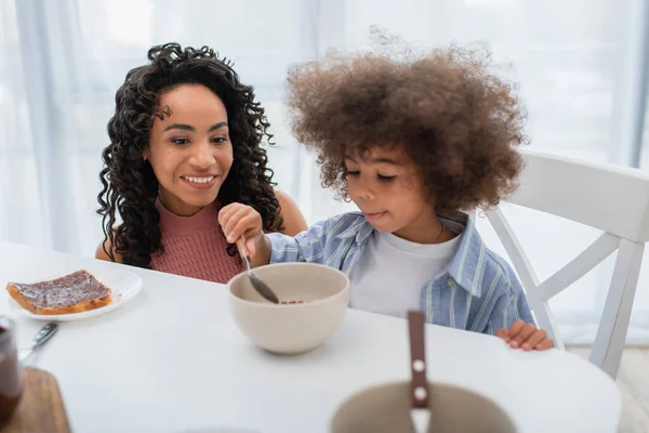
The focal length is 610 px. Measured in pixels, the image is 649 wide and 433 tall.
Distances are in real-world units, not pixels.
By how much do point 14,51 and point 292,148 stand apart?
1.10 m

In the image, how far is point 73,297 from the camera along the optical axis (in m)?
0.87

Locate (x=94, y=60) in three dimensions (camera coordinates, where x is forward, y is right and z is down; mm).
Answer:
(2271, -854, -581)

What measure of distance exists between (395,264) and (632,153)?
1.44 m

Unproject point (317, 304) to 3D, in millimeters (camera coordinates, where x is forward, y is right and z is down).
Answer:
(650, -7, 94)

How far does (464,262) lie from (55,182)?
1900mm

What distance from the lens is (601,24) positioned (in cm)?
208

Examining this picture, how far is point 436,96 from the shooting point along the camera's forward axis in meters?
0.87

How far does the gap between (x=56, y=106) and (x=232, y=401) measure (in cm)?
202

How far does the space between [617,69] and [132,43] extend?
173cm

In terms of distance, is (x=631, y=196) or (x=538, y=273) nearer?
(x=631, y=196)

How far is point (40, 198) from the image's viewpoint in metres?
2.40

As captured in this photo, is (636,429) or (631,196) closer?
(631,196)

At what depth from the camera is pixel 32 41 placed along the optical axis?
2244mm

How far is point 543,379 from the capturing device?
649 mm

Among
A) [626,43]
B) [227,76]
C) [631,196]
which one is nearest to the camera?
[631,196]

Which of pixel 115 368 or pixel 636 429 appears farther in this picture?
pixel 636 429

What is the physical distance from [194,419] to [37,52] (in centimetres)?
206

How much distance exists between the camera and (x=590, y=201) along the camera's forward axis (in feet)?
3.19

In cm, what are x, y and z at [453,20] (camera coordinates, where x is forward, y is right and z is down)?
(212, 45, -68)

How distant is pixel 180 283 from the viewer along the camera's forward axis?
3.10 feet

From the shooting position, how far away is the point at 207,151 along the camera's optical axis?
1273 millimetres

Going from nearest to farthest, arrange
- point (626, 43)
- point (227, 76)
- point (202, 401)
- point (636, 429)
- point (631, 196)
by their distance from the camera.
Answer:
1. point (202, 401)
2. point (631, 196)
3. point (227, 76)
4. point (636, 429)
5. point (626, 43)
